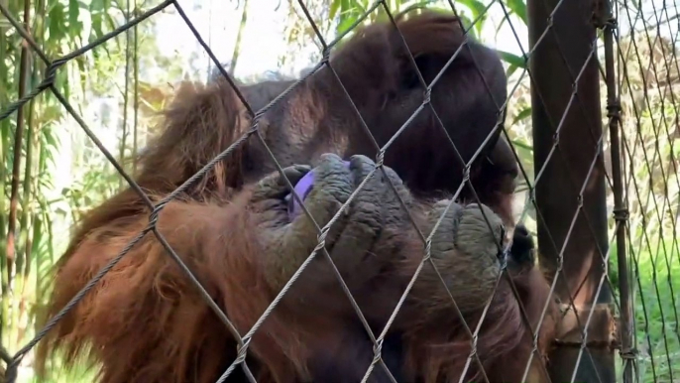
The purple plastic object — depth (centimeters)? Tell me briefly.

The distance from the camera to the purple plastic object is 102.4 centimeters.

